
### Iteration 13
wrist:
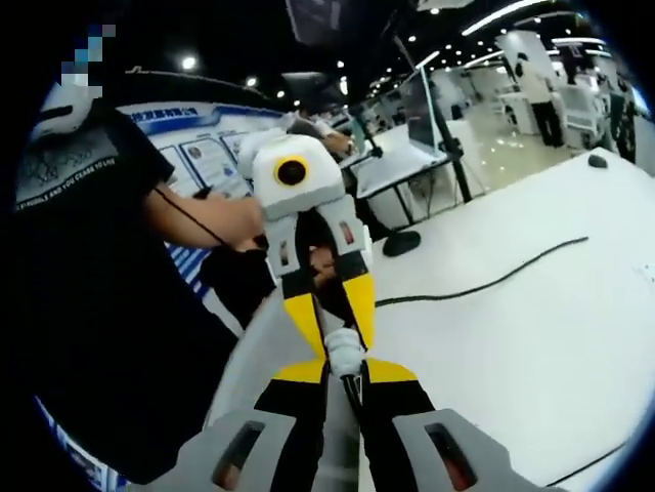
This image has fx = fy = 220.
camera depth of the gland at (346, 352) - 0.11 m

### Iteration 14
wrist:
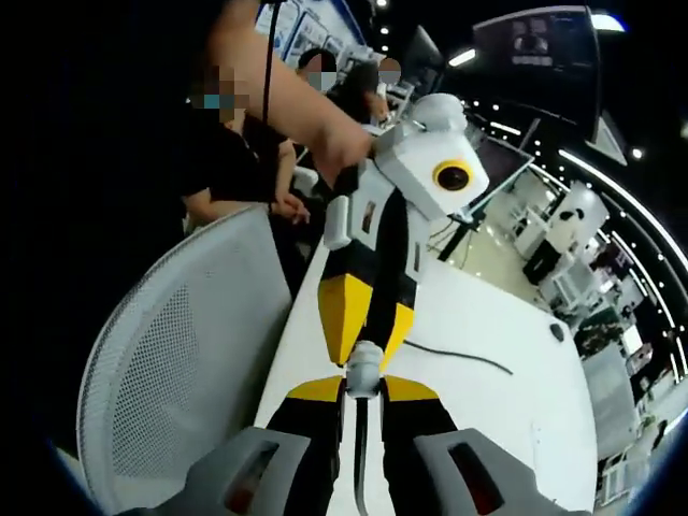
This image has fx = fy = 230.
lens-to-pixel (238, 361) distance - 0.25 m
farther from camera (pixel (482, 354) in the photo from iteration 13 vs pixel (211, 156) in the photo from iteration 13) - pixel (211, 156) in the photo from iteration 13
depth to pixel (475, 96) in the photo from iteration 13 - 3.37 m
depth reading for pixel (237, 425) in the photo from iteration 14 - 0.21 m
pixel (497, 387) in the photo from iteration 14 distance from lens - 0.37 m
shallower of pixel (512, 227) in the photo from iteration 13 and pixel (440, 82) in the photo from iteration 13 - pixel (512, 227) in the photo from iteration 13
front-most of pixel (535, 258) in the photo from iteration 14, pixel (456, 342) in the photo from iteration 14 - pixel (456, 342) in the photo from iteration 14
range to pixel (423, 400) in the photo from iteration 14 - 0.08 m
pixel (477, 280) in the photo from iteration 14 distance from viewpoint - 0.63 m
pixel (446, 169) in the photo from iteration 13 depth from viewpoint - 1.99 m
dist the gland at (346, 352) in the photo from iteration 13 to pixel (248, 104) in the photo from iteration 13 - 3.81 m
